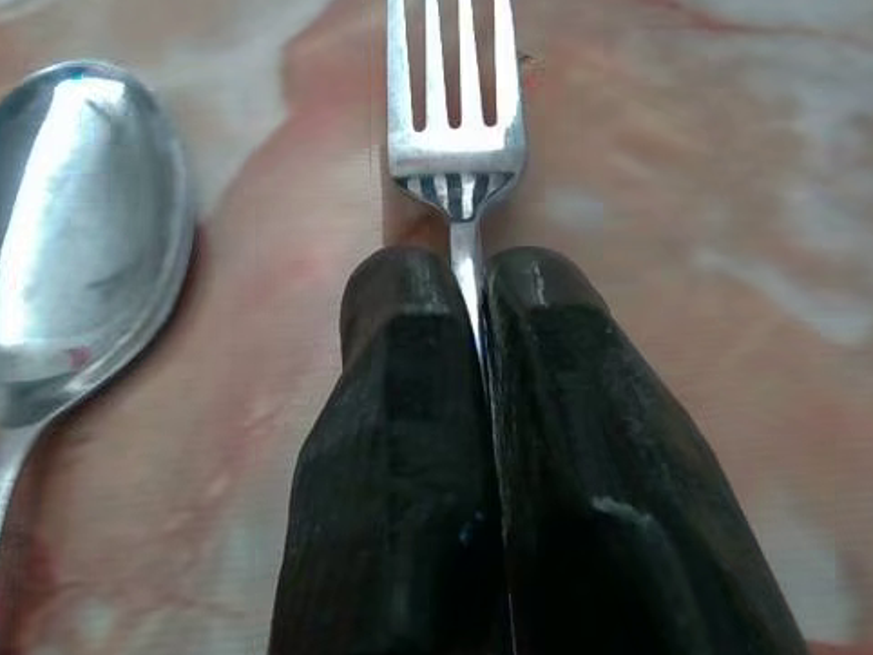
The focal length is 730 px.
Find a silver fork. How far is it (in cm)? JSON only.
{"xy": [462, 167], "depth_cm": 13.1}
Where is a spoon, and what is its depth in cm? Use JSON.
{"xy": [67, 221], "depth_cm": 11.3}
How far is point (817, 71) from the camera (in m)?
0.159
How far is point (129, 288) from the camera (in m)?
0.110
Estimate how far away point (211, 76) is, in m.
0.153
